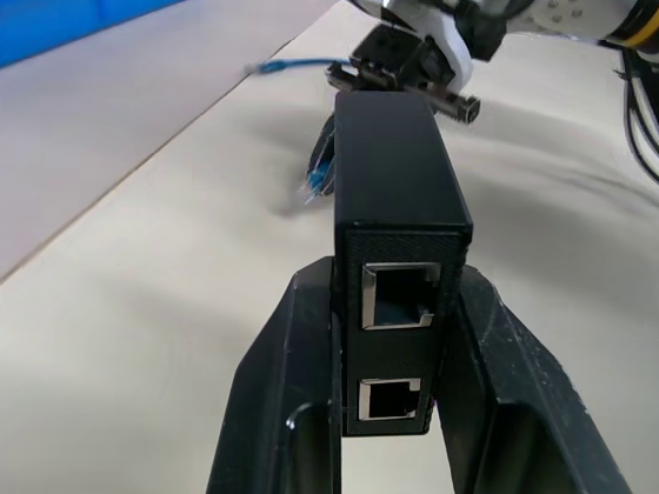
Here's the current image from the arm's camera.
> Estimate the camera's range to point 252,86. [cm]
Point 252,86 sits about 40.6 centimeters away.
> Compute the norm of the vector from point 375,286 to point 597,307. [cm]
Roughly 24.7 centimeters in a straight line.
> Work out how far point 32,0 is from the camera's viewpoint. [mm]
About 368 millimeters.
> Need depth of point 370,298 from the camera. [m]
Estimated at 0.071 meters.
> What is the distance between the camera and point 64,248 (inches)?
Estimated at 9.7 inches.
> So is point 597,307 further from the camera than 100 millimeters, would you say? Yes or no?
yes
